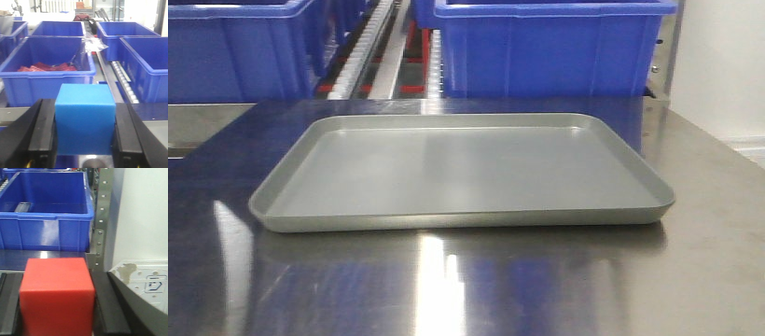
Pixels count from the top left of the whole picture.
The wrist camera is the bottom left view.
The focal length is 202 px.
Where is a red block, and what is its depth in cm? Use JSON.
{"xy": [56, 295], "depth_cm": 8.5}
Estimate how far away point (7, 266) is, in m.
0.615
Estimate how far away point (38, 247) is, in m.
0.700
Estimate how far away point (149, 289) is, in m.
0.971
